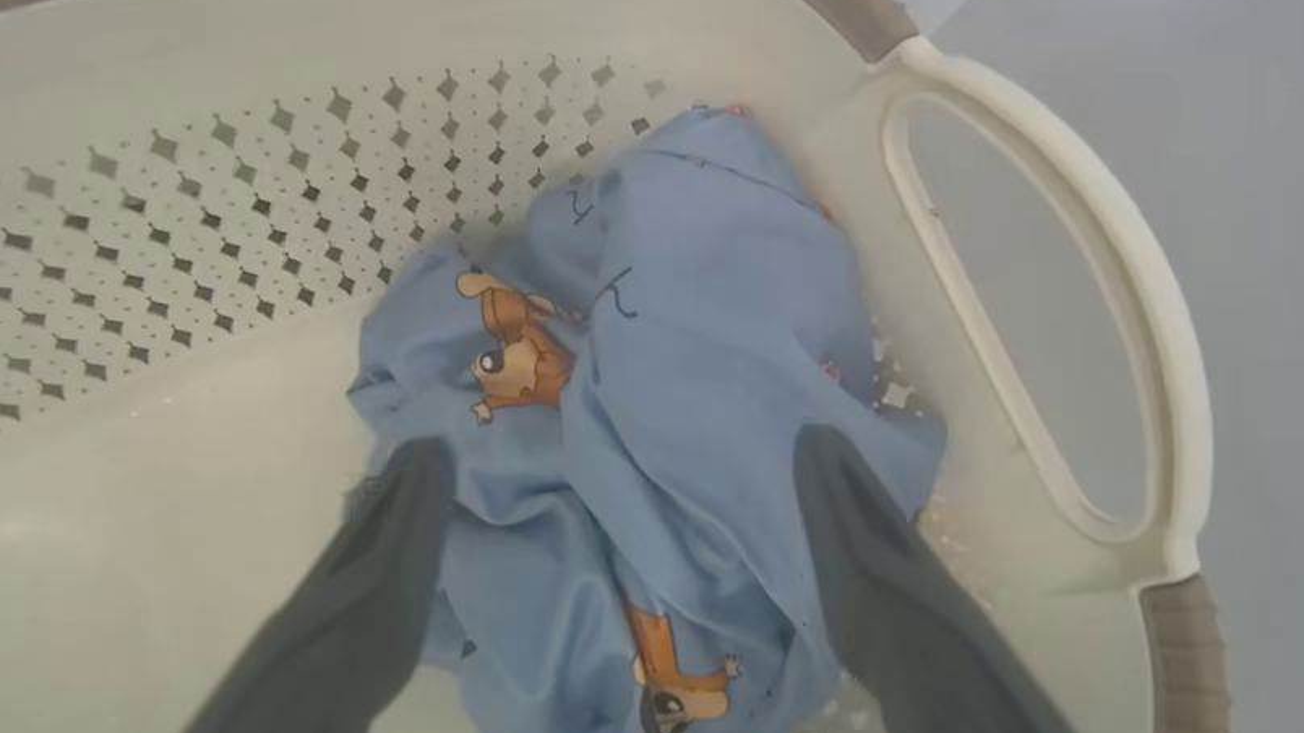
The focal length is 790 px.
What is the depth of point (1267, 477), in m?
0.305
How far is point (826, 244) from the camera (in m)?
0.173
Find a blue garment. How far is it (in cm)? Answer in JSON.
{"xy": [615, 362], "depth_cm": 16.3}
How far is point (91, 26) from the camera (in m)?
0.134
